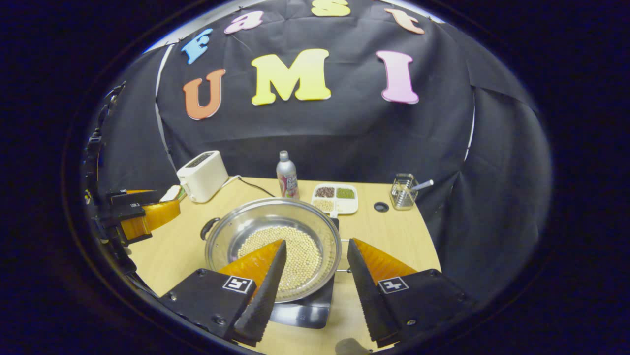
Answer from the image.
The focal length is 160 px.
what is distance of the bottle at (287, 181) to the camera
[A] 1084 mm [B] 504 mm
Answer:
[B]
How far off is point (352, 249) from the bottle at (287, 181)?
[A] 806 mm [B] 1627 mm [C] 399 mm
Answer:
[C]
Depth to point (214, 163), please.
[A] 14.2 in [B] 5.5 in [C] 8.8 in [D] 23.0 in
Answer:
[D]
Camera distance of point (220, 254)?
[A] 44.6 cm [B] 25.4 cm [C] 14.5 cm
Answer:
[B]
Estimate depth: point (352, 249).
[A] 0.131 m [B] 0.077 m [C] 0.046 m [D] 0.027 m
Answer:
[A]
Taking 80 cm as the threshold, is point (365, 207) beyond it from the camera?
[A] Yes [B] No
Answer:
[B]
